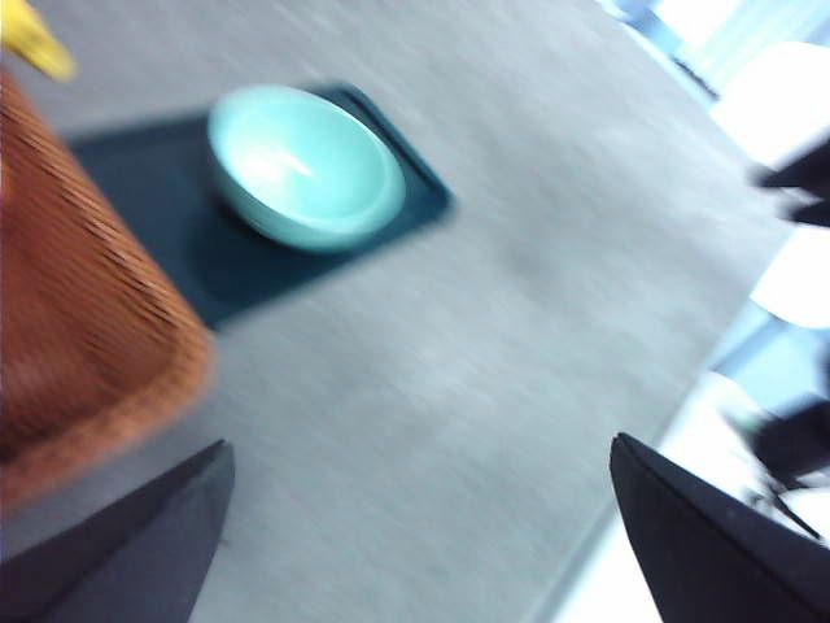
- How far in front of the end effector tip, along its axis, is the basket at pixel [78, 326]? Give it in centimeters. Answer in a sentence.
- Ignoring sideways offset, the basket at pixel [78, 326] is ahead of the fingertips along the gripper's pointing direction by 17.9 centimeters.
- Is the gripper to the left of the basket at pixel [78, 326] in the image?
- no
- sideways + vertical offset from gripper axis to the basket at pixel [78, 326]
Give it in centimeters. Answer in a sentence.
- The sideways and vertical offset from the gripper's axis to the basket at pixel [78, 326] is 18.0 centimeters left and 4.3 centimeters down.
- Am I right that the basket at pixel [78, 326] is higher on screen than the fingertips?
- Yes.
